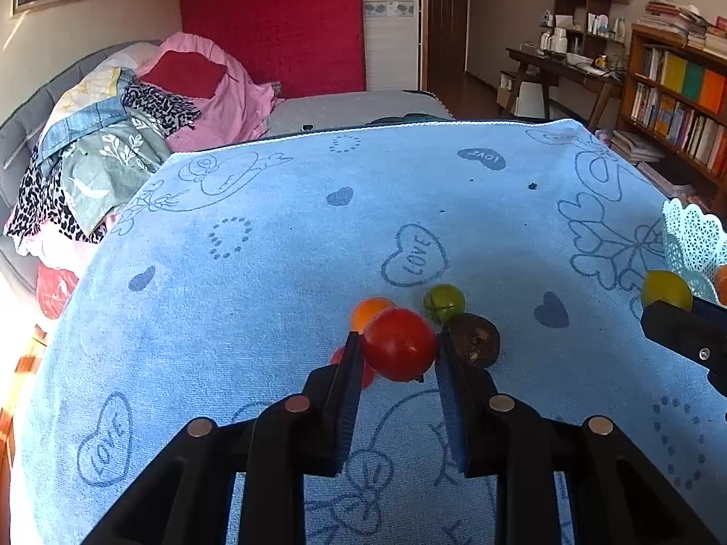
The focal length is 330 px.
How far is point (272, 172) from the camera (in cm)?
40.3
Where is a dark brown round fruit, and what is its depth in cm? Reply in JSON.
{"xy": [475, 337], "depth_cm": 19.8}
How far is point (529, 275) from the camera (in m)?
0.273
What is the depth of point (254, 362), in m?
0.203
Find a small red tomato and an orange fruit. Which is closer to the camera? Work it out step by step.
Small red tomato: pixel (398, 342), depth ≈ 10.8 cm
Orange fruit: pixel (362, 310), depth ≈ 20.9 cm
Depths: 10.8 < 20.9
Answer: small red tomato
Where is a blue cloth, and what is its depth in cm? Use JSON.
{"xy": [225, 284], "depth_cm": 25.6}
